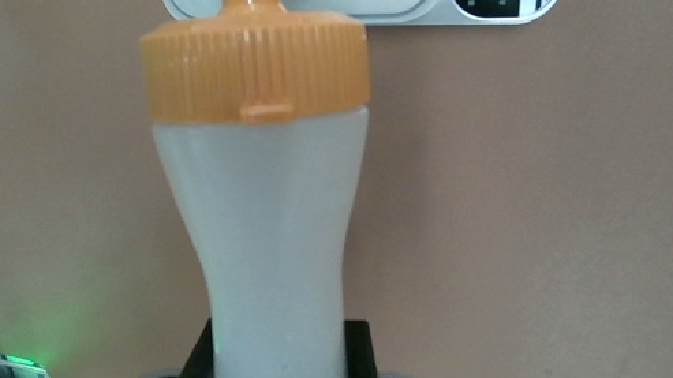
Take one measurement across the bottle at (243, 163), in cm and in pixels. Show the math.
Real span ≈ 4.3 cm
Edges: (166, 174), (363, 148)
Span in the image = sqrt((363 - 166)^2 + (174 - 148)^2) = 199 px
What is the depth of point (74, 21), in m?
0.34
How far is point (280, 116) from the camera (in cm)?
10.3
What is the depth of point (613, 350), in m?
0.33
